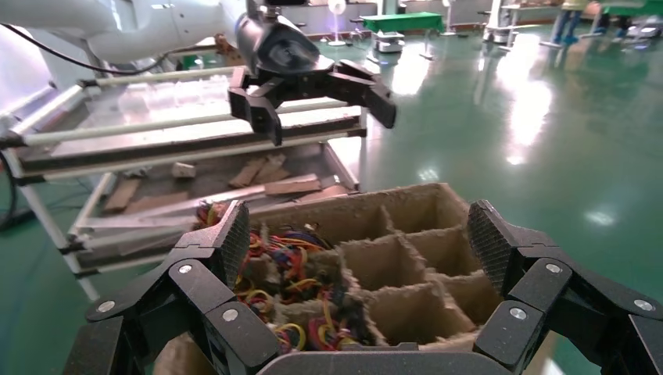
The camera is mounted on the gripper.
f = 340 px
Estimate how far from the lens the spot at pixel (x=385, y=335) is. roughly 0.41m
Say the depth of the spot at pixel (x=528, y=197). roughly 2.20m
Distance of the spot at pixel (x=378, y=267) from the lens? roughly 0.48m
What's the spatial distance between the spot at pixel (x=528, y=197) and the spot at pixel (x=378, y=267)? roughly 2.09m
